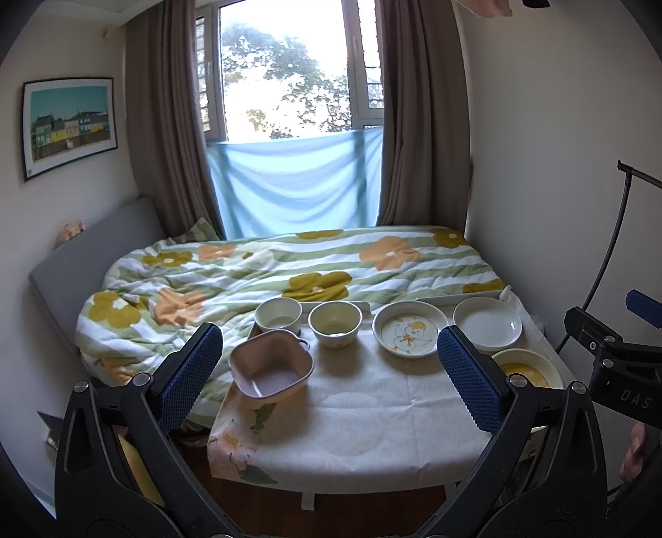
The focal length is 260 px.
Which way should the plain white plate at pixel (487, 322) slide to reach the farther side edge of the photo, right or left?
left

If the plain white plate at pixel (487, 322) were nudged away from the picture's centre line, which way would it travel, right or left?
right

